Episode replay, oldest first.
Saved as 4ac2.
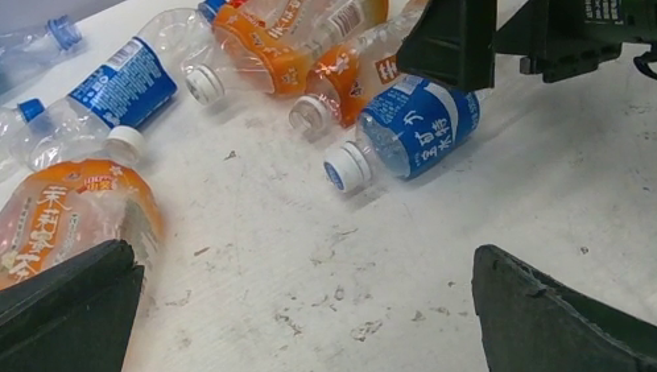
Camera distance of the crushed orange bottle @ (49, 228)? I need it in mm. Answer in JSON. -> {"value_mm": 379}
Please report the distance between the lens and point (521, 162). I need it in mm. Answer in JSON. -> {"value_mm": 438}
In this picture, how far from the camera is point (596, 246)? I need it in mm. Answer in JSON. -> {"value_mm": 389}
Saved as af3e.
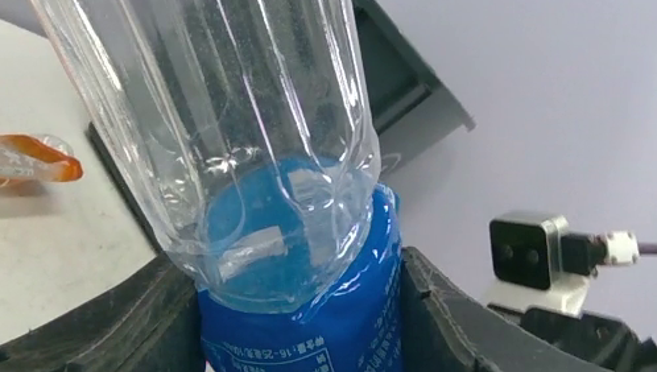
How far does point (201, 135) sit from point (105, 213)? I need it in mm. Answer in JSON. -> {"value_mm": 536}
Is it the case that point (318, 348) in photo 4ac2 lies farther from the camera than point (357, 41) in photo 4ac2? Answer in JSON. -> {"value": false}
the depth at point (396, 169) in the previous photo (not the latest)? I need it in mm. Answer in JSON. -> {"value_mm": 430}
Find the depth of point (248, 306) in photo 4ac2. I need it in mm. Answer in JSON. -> {"value_mm": 398}
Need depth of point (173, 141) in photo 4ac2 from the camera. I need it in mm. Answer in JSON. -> {"value_mm": 499}
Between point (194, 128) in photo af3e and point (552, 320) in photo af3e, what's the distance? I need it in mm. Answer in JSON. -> {"value_mm": 252}
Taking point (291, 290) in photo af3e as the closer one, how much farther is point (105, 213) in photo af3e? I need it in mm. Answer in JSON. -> {"value_mm": 484}
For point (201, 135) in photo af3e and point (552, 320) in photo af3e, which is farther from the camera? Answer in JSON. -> {"value": "point (552, 320) in photo af3e"}
